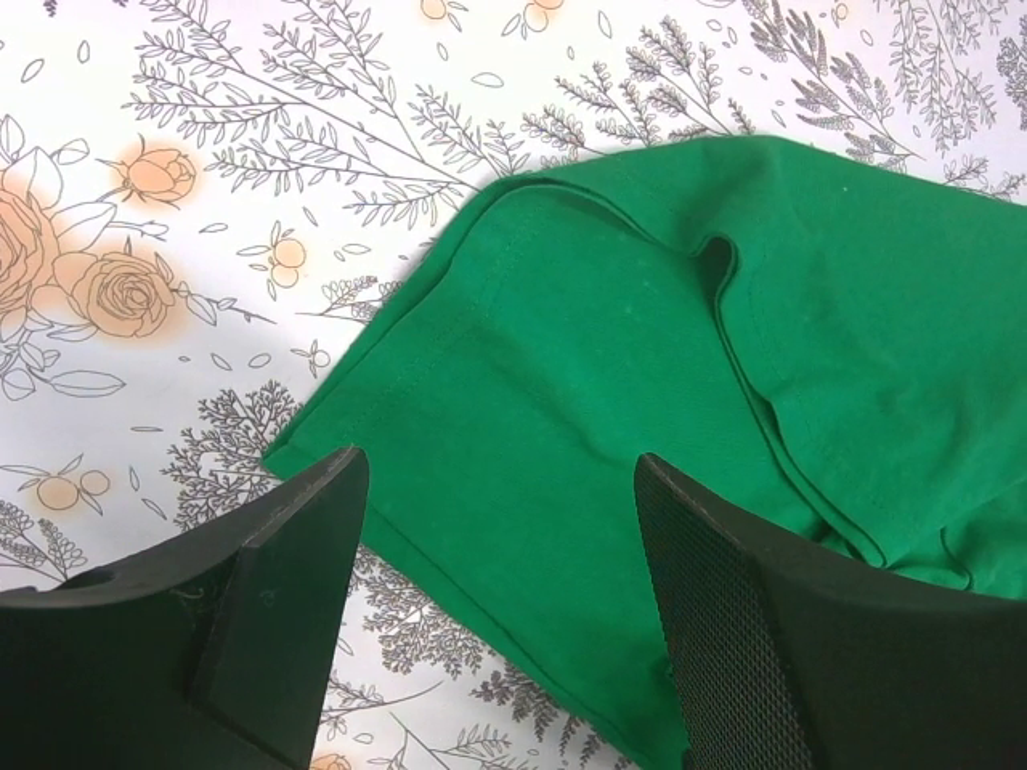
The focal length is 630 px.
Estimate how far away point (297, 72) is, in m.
0.20
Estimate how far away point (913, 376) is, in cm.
27.8
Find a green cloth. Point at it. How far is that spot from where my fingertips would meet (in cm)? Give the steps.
Where the fingertips would meet: pixel (495, 467), depth ≈ 14.9 cm
Green cloth: pixel (790, 320), depth ≈ 26.1 cm
Ahead = object depth − fingertip depth = 26.1 − 14.9 = 11.2 cm
Right of the fingertips ≈ 12.2 cm
Down from the fingertips ≈ -4.8 cm
Distance = √(ahead² + right² + down²) = √(11.2² + 12.2² + (-4.8)²) = 17.2 cm
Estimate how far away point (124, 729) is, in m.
0.06
